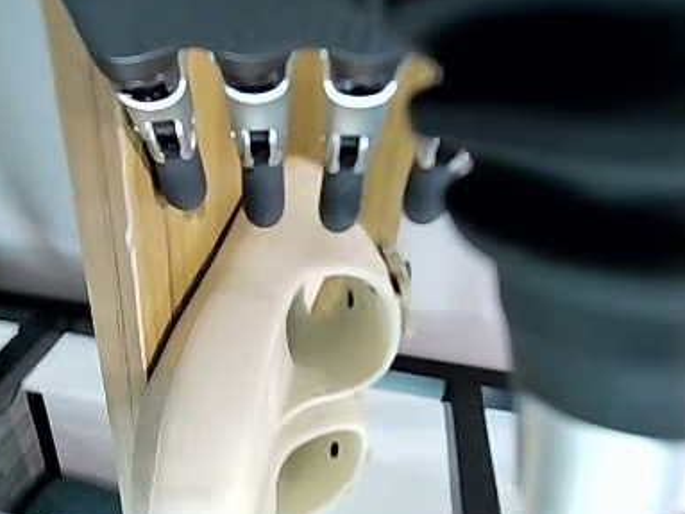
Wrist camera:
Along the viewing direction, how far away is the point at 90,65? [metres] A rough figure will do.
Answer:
Estimated at 0.11 metres.
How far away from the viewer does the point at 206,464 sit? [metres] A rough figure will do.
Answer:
Around 0.15 metres.
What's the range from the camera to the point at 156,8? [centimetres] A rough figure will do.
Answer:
The camera is 7 centimetres from the point at 156,8.
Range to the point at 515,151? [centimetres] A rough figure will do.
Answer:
It's roughly 6 centimetres from the lens.
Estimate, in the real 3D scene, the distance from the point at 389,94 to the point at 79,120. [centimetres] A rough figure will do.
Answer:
Approximately 7 centimetres.
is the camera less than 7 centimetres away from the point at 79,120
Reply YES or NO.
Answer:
NO
